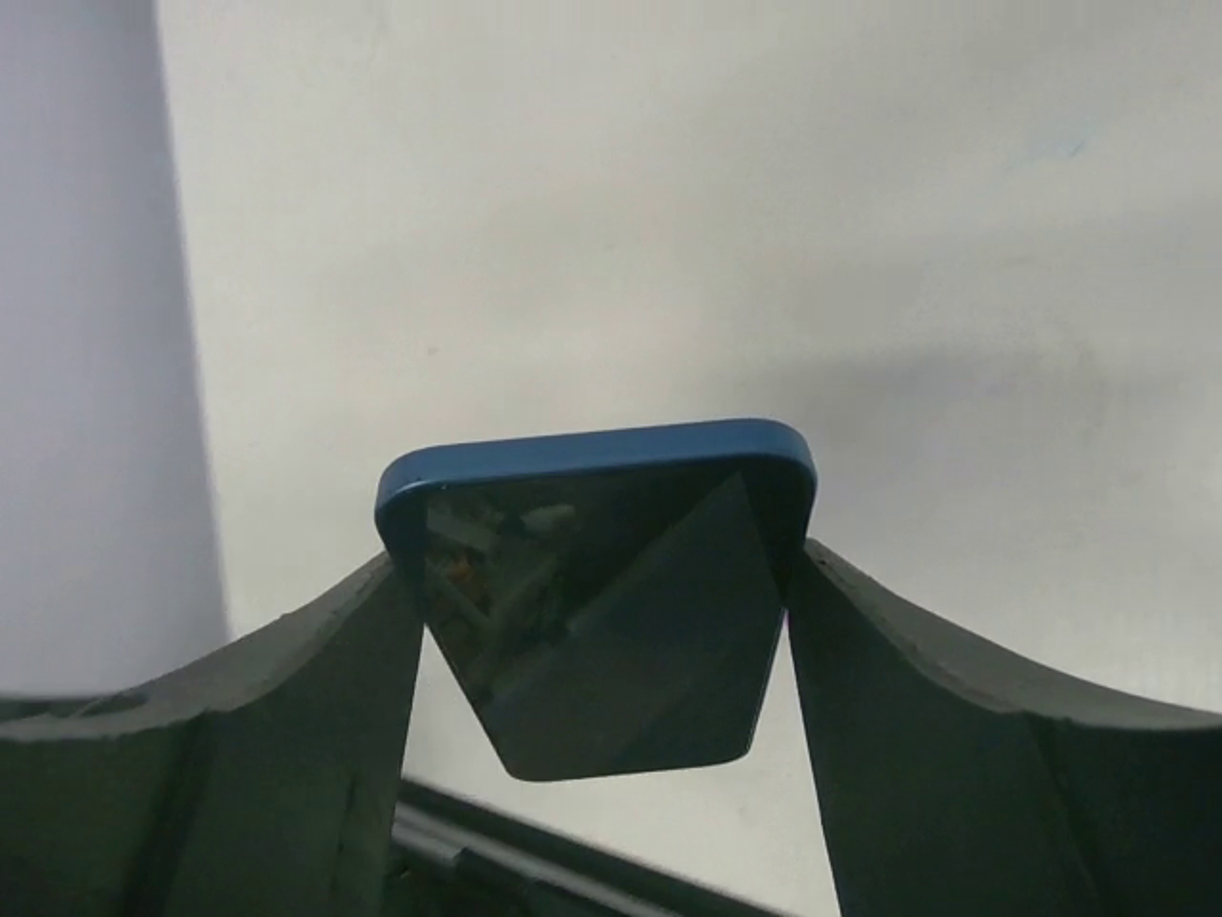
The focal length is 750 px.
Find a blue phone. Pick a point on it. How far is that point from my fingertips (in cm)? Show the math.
Where the fingertips would meet: pixel (606, 556), depth ≈ 14.9 cm
Blue phone: pixel (596, 577), depth ≈ 13.4 cm
Forward = object depth - fingertip depth = 13.4 - 14.9 = -1.5 cm
Right of the fingertips ≈ -0.2 cm
Down from the fingertips ≈ 0.2 cm
Straight-line distance = √(forward² + right² + down²) = √((-1.5)² + (-0.2)² + 0.2²) = 1.5 cm
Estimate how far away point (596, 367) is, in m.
0.358
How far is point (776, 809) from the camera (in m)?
0.324
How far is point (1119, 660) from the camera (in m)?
0.242
